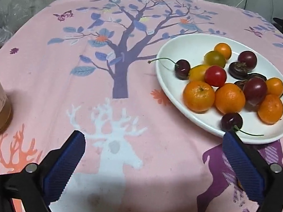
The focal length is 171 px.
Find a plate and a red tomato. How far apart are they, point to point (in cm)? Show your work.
Plate: pixel (187, 47), depth ≈ 31.9 cm
Red tomato: pixel (215, 75), depth ≈ 20.8 cm
Offset across the image ≈ 6.3 cm
Depth offset = 31.9 − 20.8 = 11.1 cm
Total distance = √(offset across the image² + depth offset²) = √(6.3² + 11.1²) = 12.8 cm
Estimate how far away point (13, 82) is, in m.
0.228
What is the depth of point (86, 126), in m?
0.197
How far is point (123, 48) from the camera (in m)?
0.325
